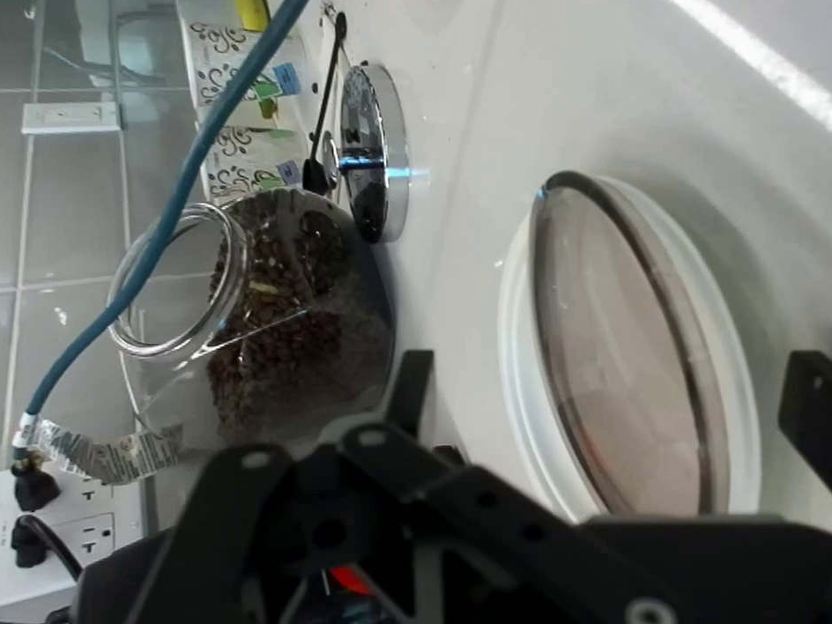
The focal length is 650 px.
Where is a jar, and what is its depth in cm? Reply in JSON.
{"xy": [275, 362], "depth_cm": 49.4}
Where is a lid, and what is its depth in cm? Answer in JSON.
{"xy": [627, 369], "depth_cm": 22.4}
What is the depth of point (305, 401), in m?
0.543
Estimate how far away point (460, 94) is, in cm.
34.5
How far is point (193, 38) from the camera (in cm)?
65.0
